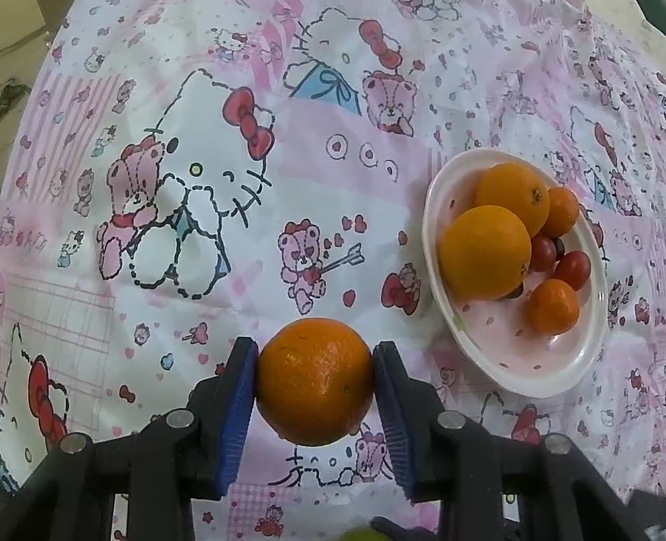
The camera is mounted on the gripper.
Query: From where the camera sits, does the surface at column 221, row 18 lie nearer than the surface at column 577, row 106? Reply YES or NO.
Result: YES
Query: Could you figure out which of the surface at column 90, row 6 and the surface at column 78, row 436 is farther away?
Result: surface at column 90, row 6
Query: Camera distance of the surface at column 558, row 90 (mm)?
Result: 359
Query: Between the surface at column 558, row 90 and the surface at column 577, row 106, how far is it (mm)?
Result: 35
